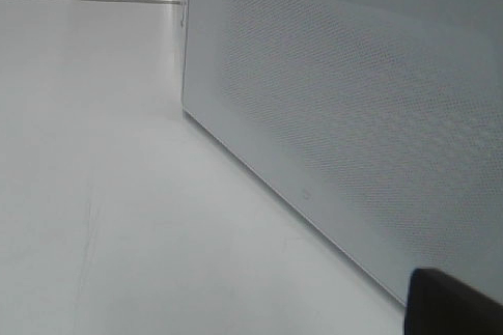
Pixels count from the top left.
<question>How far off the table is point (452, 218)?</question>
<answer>4.7 in</answer>
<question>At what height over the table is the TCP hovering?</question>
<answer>10.7 in</answer>
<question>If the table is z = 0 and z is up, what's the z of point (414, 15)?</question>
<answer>9.0 in</answer>
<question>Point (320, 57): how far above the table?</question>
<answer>6.7 in</answer>
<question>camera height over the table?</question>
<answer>15.1 in</answer>
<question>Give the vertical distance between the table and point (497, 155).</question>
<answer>7.0 in</answer>
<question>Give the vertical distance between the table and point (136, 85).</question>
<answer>0.0 in</answer>
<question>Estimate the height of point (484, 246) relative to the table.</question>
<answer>4.6 in</answer>
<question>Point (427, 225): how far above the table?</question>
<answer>3.9 in</answer>
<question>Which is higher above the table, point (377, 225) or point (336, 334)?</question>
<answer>point (377, 225)</answer>
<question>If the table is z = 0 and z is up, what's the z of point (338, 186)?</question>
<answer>2.8 in</answer>
